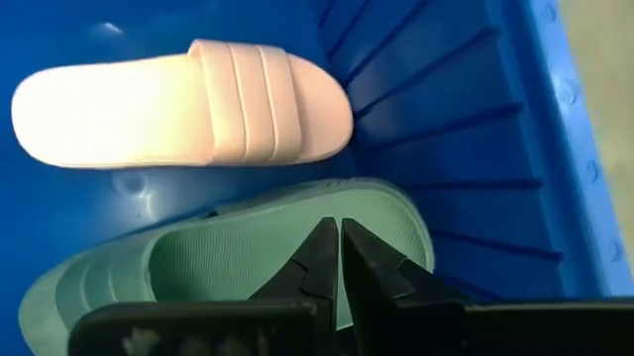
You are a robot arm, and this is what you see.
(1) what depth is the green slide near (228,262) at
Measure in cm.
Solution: Looks like 17.8 cm.
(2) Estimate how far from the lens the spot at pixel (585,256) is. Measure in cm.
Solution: About 12.2 cm.
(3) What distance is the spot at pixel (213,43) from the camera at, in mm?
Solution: About 232 mm.
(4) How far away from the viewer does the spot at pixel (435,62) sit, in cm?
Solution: About 16.5 cm from the camera.
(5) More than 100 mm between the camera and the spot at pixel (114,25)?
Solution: yes
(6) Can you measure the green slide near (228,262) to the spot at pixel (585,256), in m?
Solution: That's roughly 0.162 m.
